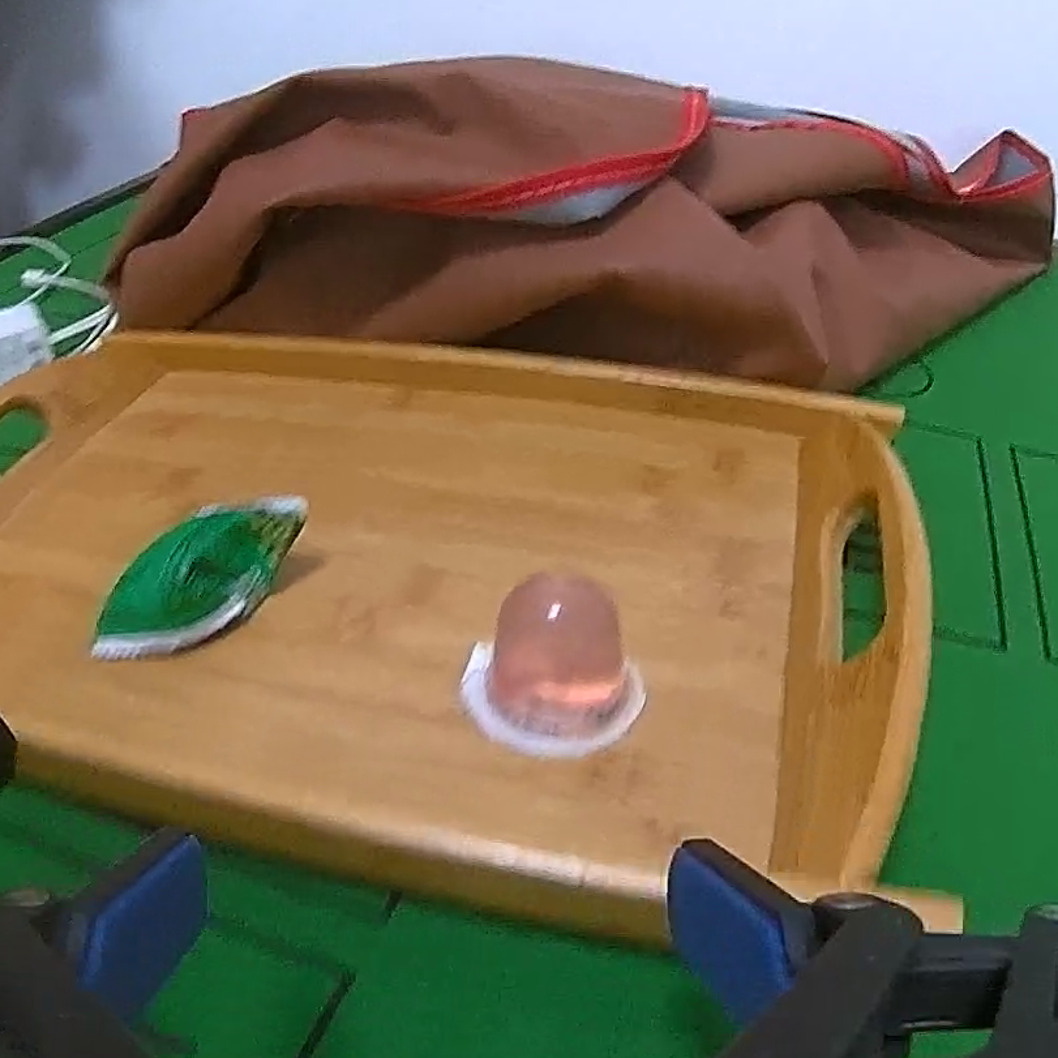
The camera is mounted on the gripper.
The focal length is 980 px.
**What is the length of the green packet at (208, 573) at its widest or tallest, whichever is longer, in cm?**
~8.0 centimeters

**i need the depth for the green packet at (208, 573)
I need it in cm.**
~28.7 centimeters

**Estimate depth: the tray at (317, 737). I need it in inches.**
~10.3 inches

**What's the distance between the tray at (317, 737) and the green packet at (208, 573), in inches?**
~2.5 inches

